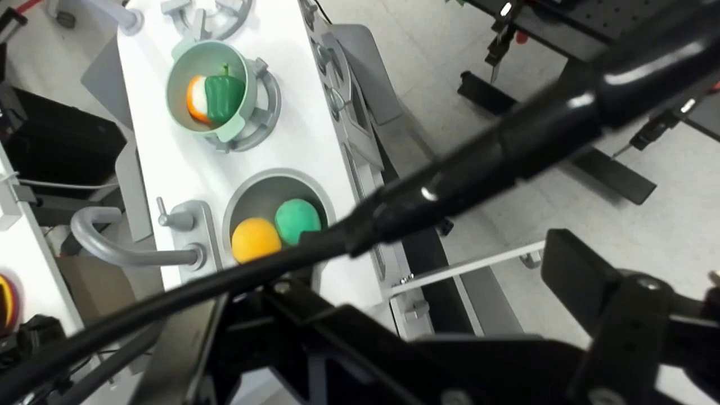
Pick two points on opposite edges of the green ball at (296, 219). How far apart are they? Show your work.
True size ~ 5.7 cm
Endpoints: (278, 231), (314, 208)
Apparent size = sqrt((314 - 278)**2 + (231 - 208)**2) = 43 px
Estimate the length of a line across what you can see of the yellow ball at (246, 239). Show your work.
True size ~ 6.1 cm
Endpoints: (231, 245), (276, 230)
Apparent size = sqrt((276 - 231)**2 + (245 - 230)**2) = 47 px
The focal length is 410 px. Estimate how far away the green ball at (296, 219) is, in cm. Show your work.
Depth = focal length * true size / apparent size = 410 * 5.7 / 43 = 54.3 cm
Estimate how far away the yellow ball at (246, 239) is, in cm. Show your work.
Depth = focal length * true size / apparent size = 410 * 6.1 / 47 = 53.2 cm
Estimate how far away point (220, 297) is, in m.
0.11
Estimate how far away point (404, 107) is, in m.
1.47
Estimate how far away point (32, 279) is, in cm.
102.4
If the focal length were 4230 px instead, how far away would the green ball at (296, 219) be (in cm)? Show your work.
Depth = focal length * true size / apparent size = 4230 * 5.7 / 43 = 560.7 cm
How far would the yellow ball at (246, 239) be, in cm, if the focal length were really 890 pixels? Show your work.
Depth = focal length * true size / apparent size = 890 * 6.1 / 47 = 115.5 cm
